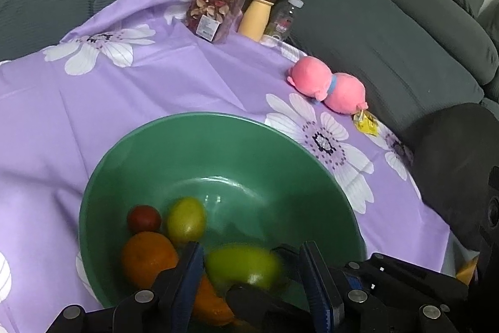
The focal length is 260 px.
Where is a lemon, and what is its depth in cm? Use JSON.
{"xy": [186, 219], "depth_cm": 20.3}
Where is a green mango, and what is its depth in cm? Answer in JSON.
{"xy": [244, 265], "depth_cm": 10.7}
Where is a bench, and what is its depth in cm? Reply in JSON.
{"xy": [48, 129], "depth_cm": 22.3}
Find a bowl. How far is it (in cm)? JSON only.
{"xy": [215, 119], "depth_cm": 22.3}
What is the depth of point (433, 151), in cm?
48.7
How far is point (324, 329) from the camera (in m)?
0.07
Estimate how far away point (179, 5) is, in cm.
45.6
